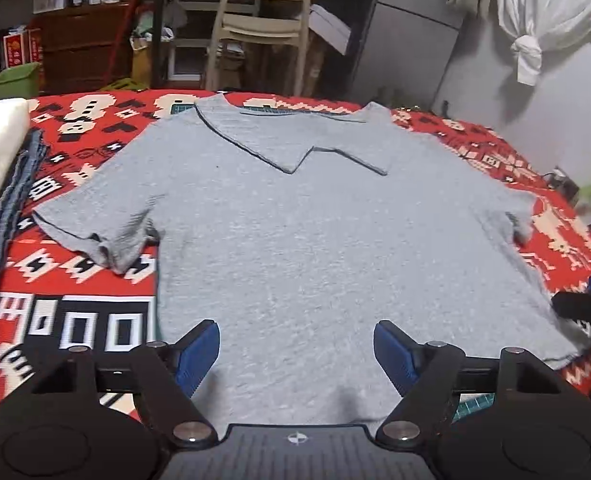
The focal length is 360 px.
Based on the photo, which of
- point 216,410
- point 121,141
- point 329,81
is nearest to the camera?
point 216,410

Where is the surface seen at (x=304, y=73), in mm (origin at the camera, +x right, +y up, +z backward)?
(45, 832, -1647)

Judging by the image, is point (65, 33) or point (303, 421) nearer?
point (303, 421)

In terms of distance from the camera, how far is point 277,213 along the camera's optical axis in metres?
0.312

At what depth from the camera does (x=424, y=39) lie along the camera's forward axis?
4.830 ft

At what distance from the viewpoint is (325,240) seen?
0.299m

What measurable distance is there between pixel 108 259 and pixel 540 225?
0.507 meters

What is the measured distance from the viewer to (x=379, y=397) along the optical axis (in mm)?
205

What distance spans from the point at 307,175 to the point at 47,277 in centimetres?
26.4

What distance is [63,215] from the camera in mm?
258

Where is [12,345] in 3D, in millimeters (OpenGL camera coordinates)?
(-188, -69, -173)

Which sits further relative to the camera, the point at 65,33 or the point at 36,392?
the point at 65,33

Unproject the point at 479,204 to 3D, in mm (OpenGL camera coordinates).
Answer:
(225, 44, -395)

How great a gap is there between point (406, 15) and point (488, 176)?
1343 millimetres

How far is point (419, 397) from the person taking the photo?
0.237 ft

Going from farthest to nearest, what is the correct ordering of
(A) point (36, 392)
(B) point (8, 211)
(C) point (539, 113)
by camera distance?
(C) point (539, 113)
(B) point (8, 211)
(A) point (36, 392)

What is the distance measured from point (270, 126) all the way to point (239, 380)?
0.310 m

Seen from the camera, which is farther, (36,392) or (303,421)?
(303,421)

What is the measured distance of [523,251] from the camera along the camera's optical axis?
14.11 inches

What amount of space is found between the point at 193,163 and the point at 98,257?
142 mm

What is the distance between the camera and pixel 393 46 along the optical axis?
58.37 inches

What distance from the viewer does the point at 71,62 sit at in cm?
130.6

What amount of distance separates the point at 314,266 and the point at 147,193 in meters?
0.161
